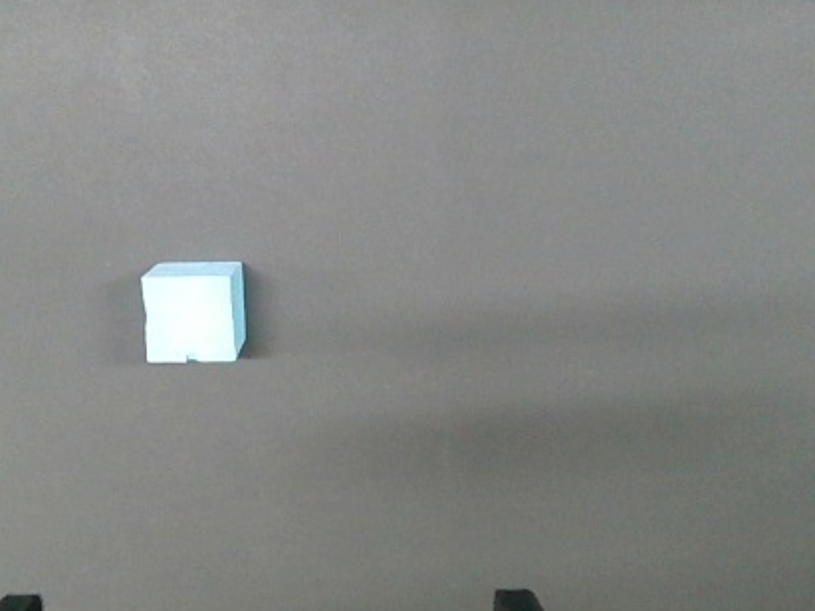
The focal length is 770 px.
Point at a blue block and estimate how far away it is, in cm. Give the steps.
Position in the image: (193, 298)
Endpoints: (147, 312), (242, 312)
Size in pixels = 242 - 147 = 95 px
Physical size: about 6.3 cm
Depth = focal length * physical size / size in pixels = 770 * 6.3 / 95 = 51.1 cm
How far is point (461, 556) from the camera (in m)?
0.62
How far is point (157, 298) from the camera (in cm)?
50.8
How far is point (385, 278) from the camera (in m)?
0.57
